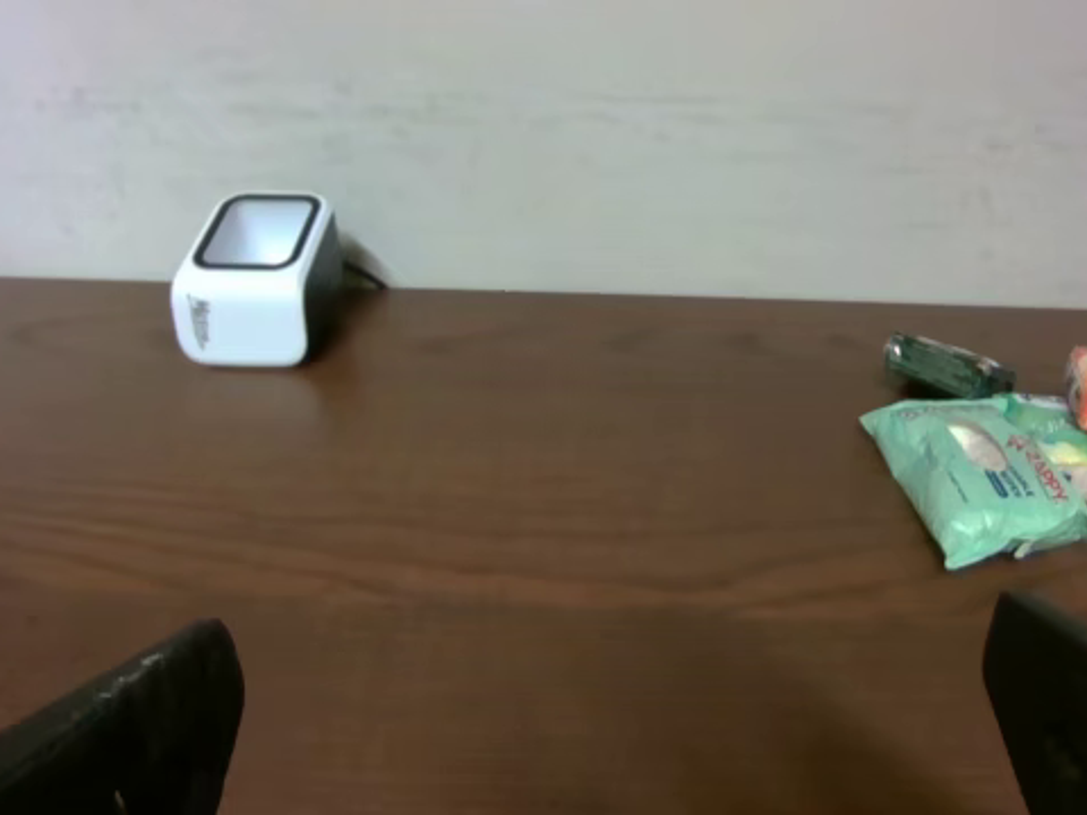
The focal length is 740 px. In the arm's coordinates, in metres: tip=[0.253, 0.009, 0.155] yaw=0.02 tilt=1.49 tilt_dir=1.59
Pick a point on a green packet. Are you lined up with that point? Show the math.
Green packet: pixel (999, 505)
Going straight down, the gripper lands: below the picture
Error right in the picture ≈ 0.192 m
Error up in the picture ≈ 0.211 m
Picture right, in the arm's axes = (cos(yaw), sin(yaw)) = (cos(0.02), sin(0.02)) = (1.000, 0.020)
Picture up, in the arm's axes = (-sin(yaw), cos(yaw)) = (-0.020, 1.000)
Move = error right × picture right + error up × picture up = 0.192 × (1.000, 0.020) + 0.211 × (-0.020, 1.000) = (0.188, 0.215) m
Target = tip + move = (0.253, 0.009) + (0.188, 0.215) = (0.441, 0.224) m
Length of the move = √(0.188² + 0.215²) = 0.286 m
Lined up (within 0.02 m)? 0.286 ≥ 0.02, so no
